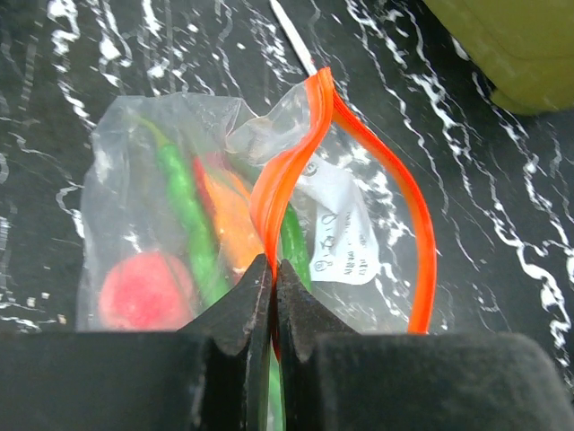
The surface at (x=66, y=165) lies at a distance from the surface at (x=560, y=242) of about 466 millimetres.
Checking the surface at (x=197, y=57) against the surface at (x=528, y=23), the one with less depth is the surface at (x=528, y=23).
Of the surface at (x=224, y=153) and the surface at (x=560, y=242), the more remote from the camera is the surface at (x=560, y=242).
